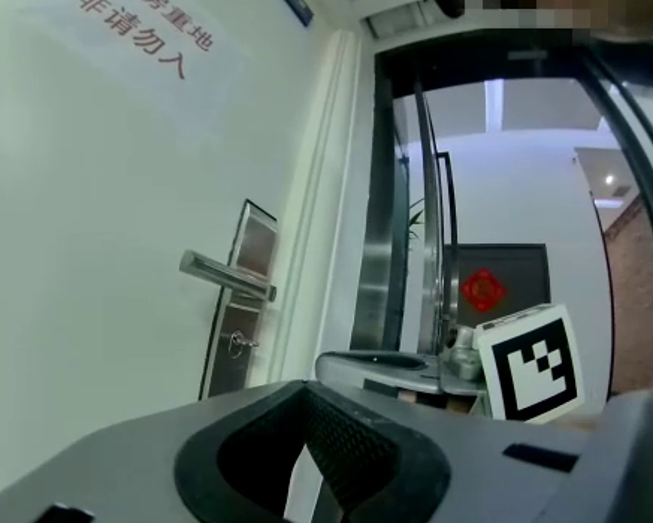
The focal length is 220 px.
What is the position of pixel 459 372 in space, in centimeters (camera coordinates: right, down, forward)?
(10.4, 8.3, 15.2)

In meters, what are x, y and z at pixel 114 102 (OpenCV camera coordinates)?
(-0.217, -0.176, 0.150)

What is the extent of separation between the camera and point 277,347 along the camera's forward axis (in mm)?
329

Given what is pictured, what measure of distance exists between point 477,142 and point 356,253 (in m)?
4.65

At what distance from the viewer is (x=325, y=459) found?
0.262 ft

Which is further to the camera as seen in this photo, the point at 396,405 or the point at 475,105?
the point at 475,105

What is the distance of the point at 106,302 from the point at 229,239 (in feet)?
0.55

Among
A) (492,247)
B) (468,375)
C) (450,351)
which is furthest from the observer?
(492,247)

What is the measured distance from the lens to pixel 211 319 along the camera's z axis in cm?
25.9

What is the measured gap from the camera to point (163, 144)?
20.6cm

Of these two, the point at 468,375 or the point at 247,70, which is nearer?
the point at 468,375

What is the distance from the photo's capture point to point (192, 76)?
227 mm

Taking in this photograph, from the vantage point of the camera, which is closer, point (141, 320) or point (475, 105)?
point (141, 320)

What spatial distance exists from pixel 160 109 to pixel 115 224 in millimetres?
150

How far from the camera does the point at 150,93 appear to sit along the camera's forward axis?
0.18 m

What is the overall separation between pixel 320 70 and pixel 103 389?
2.605ft

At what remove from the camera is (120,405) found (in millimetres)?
149

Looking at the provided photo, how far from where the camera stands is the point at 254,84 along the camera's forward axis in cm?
32.8

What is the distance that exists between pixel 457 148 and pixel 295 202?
15.251ft

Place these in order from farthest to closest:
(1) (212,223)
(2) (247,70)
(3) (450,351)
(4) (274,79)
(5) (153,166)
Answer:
(4) (274,79), (2) (247,70), (1) (212,223), (5) (153,166), (3) (450,351)

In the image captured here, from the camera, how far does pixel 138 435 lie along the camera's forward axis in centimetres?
4.5

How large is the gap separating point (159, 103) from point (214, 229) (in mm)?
173

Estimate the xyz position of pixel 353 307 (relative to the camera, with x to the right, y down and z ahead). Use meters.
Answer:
(0.072, 0.120, 0.589)
